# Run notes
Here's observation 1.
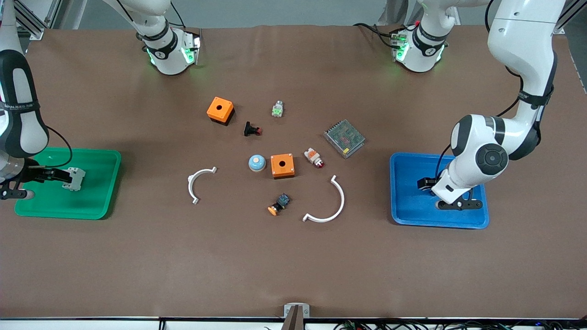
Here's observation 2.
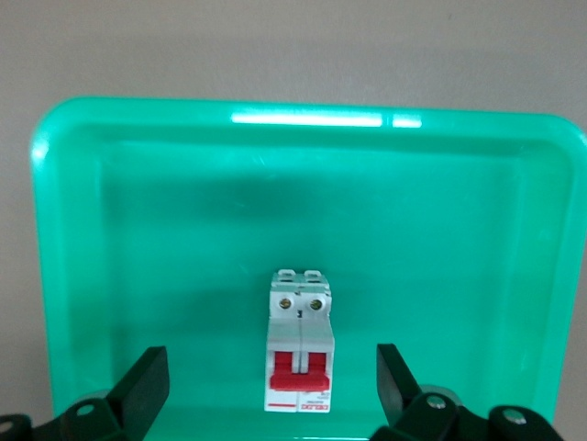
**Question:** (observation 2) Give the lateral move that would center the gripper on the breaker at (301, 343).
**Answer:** 0.014 m to the right

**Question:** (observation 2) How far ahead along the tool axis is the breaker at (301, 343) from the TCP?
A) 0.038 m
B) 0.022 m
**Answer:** B

